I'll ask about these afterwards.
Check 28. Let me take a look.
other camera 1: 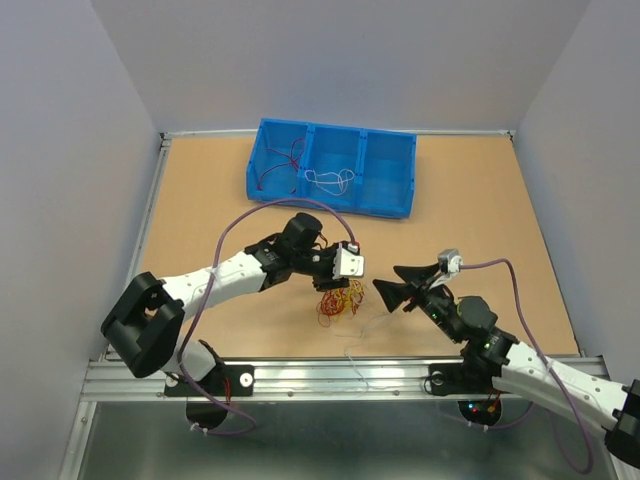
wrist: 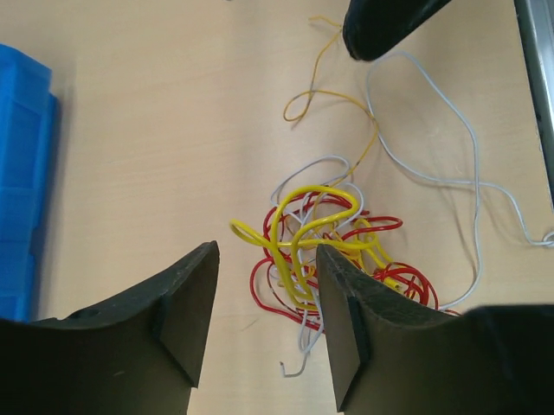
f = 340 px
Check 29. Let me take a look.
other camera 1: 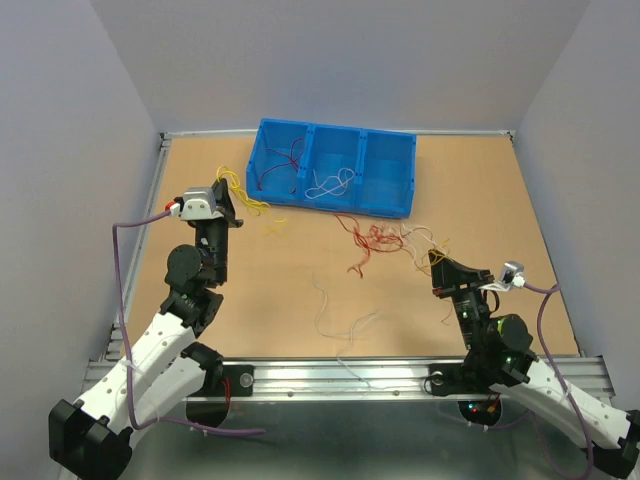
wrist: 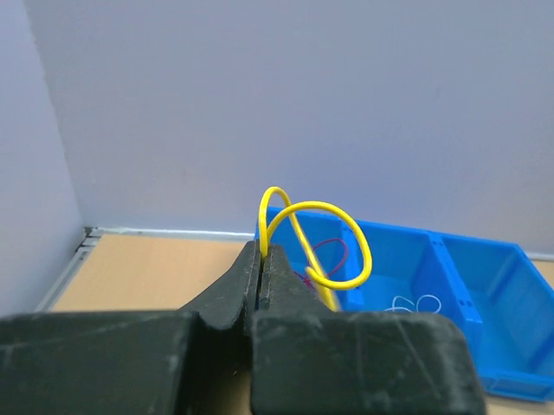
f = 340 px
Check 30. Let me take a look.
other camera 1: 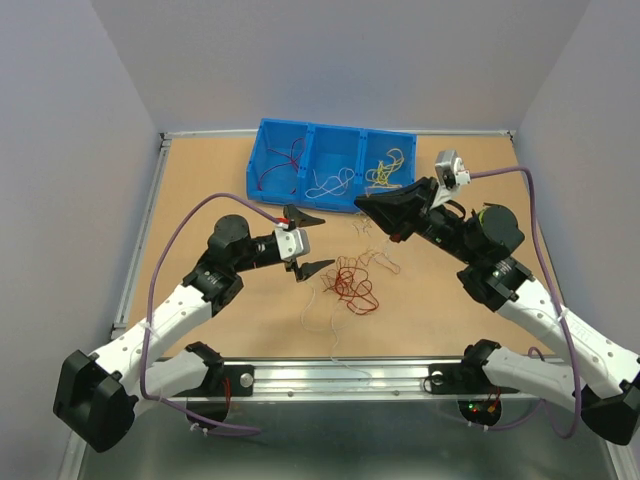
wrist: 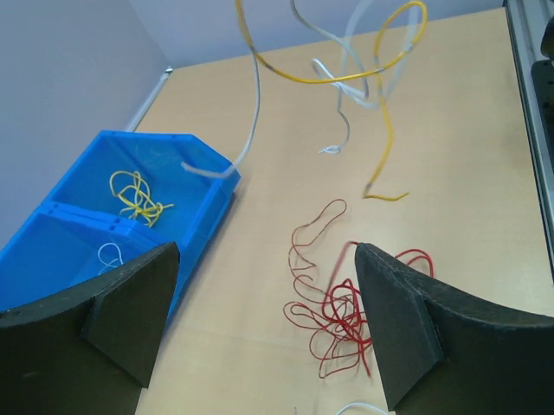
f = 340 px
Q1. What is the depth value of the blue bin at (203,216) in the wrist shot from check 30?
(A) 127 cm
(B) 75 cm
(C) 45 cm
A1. (C)

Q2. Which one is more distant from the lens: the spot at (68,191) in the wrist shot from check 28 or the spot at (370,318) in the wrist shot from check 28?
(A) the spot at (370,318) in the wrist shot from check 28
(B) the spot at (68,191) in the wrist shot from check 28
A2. (B)

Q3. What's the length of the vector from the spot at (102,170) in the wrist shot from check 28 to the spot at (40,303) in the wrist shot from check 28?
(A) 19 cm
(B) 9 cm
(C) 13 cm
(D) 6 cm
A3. (C)

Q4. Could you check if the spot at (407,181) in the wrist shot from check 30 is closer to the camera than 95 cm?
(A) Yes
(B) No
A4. (A)

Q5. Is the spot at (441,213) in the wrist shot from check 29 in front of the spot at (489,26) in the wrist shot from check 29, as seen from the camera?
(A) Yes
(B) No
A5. (B)

